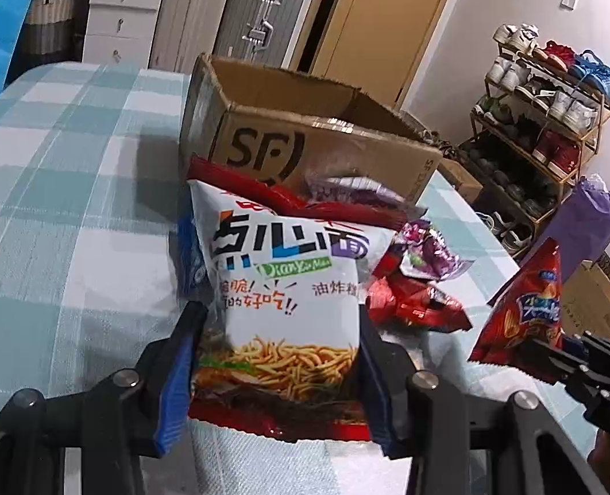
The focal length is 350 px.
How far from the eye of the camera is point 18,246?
0.21 m

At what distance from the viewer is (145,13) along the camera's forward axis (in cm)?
133.6

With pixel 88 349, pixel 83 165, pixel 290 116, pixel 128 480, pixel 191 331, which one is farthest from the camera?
pixel 83 165

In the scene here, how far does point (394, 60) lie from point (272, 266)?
2727mm

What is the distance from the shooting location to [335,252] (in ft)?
0.35

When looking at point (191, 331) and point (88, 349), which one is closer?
point (191, 331)

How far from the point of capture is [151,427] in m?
0.07

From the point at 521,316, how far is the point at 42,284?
1.117 ft

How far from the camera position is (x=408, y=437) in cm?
6.9

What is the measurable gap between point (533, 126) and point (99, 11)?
2341mm

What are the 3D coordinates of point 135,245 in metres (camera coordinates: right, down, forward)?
(-0.137, 0.000, 0.266)

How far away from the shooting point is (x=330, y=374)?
0.10 metres

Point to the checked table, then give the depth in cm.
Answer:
(17, 227), 22.5 cm

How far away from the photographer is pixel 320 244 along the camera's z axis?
0.352ft

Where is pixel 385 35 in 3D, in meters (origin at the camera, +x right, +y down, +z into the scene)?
(0.603, -1.478, 2.141)

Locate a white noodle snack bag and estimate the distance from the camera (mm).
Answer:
[280,296], 100 mm

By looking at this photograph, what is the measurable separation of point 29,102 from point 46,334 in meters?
0.39

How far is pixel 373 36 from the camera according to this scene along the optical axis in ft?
6.90

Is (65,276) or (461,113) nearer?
(65,276)
